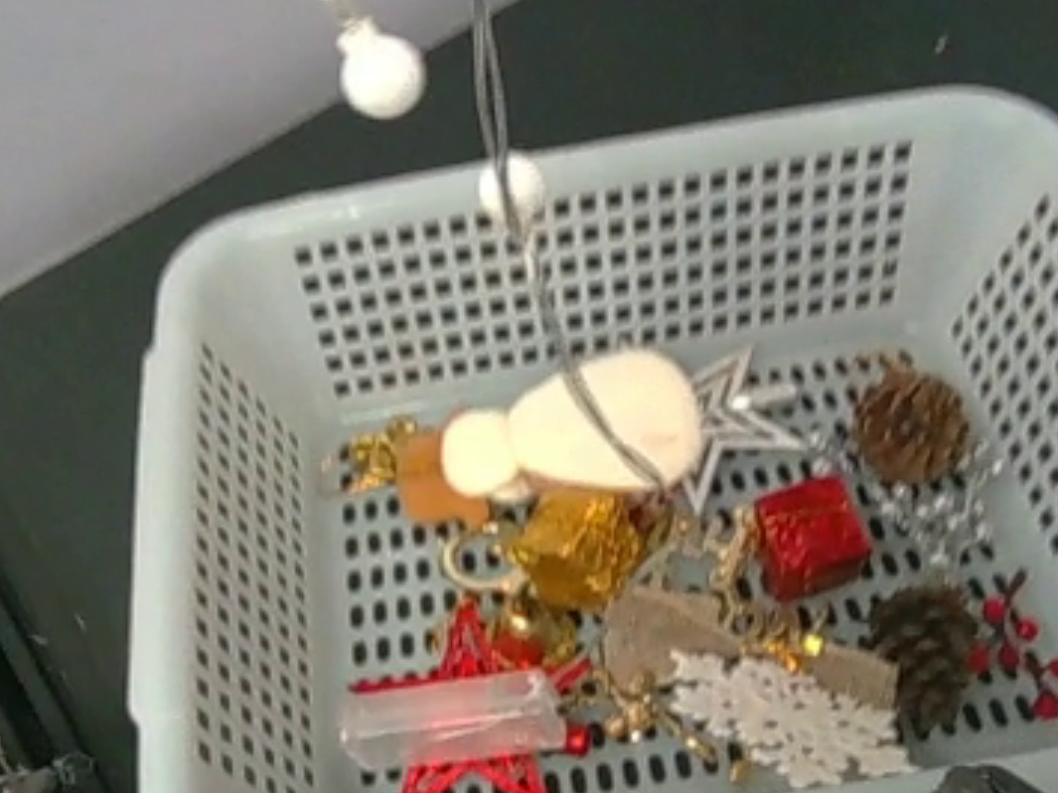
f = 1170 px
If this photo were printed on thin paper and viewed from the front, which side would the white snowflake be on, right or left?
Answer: Right
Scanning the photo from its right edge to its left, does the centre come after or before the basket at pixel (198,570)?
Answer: Before
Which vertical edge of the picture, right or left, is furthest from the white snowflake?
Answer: Left
